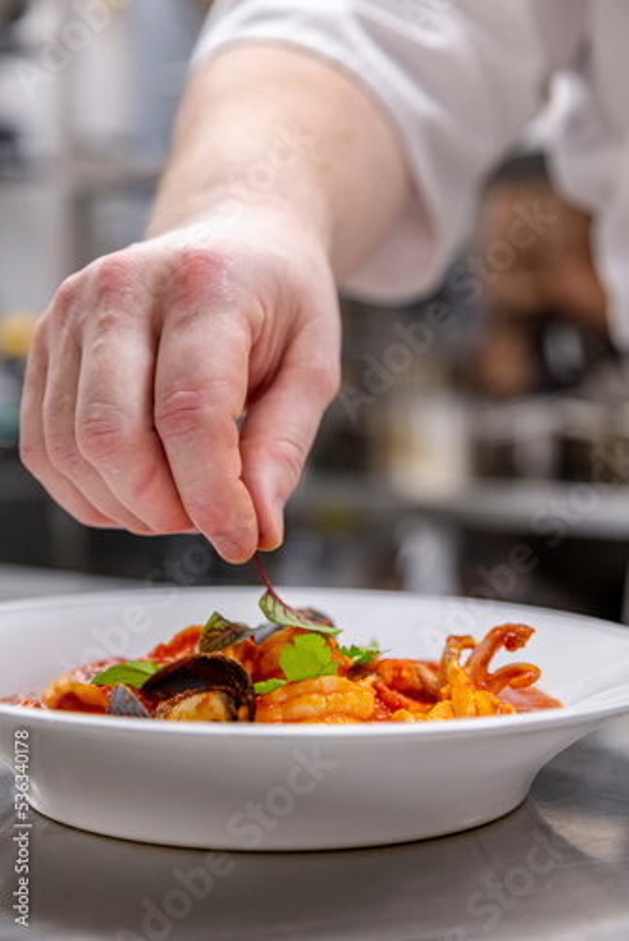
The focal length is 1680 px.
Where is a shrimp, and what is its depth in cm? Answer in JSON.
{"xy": [319, 701], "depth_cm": 56.0}
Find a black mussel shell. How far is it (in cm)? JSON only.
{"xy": [202, 680], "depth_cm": 56.7}
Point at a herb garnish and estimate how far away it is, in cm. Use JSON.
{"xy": [302, 663], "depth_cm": 57.3}
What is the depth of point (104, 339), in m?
0.594
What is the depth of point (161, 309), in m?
0.608
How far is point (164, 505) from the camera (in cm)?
60.7
